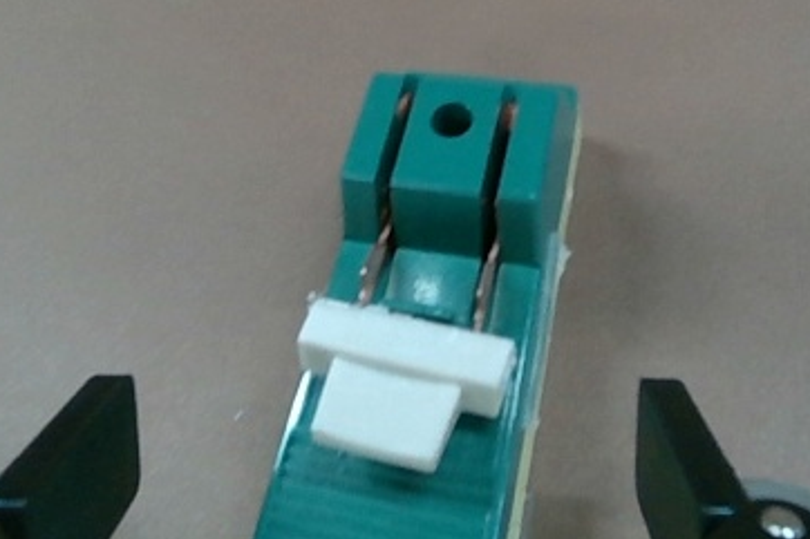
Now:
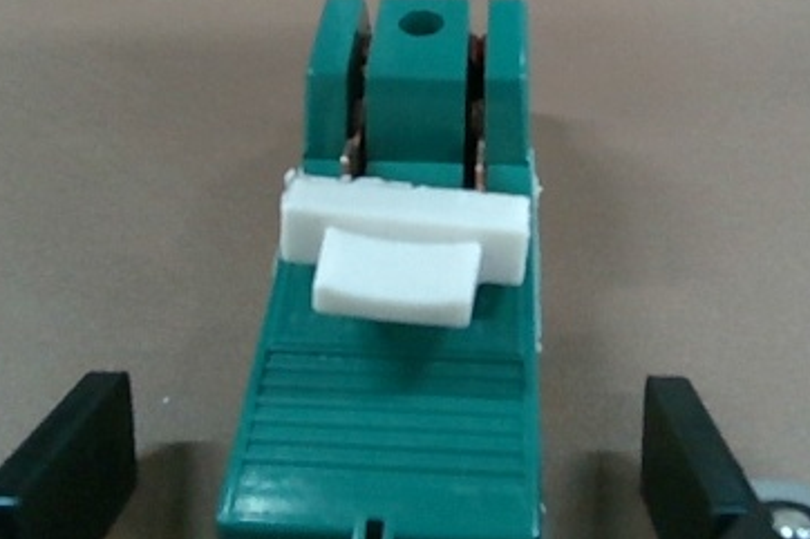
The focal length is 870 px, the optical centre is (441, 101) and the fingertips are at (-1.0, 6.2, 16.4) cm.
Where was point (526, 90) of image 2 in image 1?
[538, 206]
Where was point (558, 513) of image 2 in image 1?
out of view
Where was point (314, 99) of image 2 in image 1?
[348, 197]
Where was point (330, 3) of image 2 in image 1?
[375, 83]
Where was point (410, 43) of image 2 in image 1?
[437, 146]
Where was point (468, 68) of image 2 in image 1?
[489, 173]
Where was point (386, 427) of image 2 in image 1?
[372, 526]
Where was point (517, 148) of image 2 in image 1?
[528, 254]
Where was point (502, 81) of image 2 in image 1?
[512, 201]
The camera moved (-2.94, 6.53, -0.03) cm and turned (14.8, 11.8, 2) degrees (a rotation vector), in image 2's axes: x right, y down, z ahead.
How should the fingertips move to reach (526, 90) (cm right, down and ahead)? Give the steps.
In image 1: (538, 206)
Lens distortion: small
Without the rotation = (538, 206) rotated by (-14.8, -11.8, -2) degrees = (366, 447)
Shift in y = 447 - 90 = 357 px
Pixels from centre = 447 - 101 = 346 px
Depth = (focal length * move down - pixels from centre * move ahead) / shift = (870 * 6.53 - 346 * (-0.03)) / 357 = (5681.1 - (-10.38)) / 357 = 5691.48 / 357 = 15.9 cm
Right of the camera = (x - centre x) * depth / focal length = (526 - 441) * 15.9 / 870 = 1.6 cm
Down from the camera = (y - centre y) * depth / focal length = (90 - 101) * 15.9 / 870 = -0.2 cm
Offset = (right, down, depth) - fingertips = (1.6, -0.2, 15.9) - (-1.0, 6.2, 16.4) = (2.6, -6.4, -0.5) cm
Between the fingers? no
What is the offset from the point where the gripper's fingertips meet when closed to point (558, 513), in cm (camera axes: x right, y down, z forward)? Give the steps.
In image 1: out of view, so can't triangulate
Depth ~ 14.5 cm
Right of the camera = (x - centre x) * depth / focal length = (558 - 441) * 14.5 / 870 = 1.9 cm
Down from the camera = (y - centre y) * depth / focal length = (513 - 101) * 14.5 / 870 = 6.9 cm
Offset = (right, down, depth) - fingertips = (1.9, 6.9, 14.5) - (-1.0, 6.2, 16.4) = (2.9, 0.7, -1.9) cm
Between the fingers? maybe
